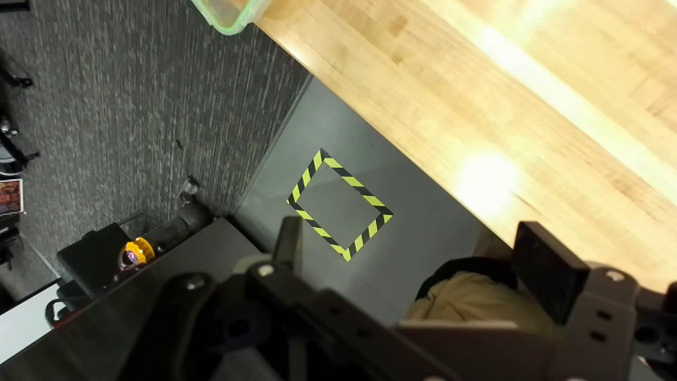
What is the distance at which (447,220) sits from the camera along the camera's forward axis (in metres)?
1.747

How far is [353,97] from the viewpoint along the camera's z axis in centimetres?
58.6

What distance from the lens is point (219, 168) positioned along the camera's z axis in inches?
98.98

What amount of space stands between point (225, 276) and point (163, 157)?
105.3cm

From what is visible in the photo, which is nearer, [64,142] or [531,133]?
[531,133]

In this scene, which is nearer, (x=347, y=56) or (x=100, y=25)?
(x=347, y=56)

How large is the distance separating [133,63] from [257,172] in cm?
111.2

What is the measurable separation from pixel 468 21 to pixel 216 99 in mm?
1998

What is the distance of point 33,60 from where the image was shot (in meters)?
3.173

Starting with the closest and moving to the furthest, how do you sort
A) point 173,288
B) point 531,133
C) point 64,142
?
point 173,288
point 531,133
point 64,142

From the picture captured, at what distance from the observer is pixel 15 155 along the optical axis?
4.139 metres

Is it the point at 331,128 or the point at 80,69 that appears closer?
the point at 331,128

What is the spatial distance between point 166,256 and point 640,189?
2240 mm

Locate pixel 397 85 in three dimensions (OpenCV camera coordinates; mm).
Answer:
(81, -146, 542)

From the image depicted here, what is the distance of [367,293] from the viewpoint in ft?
7.424

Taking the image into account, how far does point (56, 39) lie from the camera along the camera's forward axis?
9.362ft

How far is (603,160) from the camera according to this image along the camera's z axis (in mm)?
451

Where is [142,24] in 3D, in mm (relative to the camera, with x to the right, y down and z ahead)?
(-1158, -979, 2284)

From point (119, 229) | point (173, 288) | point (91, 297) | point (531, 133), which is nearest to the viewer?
point (173, 288)

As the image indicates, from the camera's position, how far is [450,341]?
8.9 centimetres

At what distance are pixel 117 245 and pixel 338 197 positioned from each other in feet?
6.306

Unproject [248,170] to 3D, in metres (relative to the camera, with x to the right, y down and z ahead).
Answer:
(-0.550, -0.123, 2.356)

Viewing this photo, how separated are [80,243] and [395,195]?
2.412m
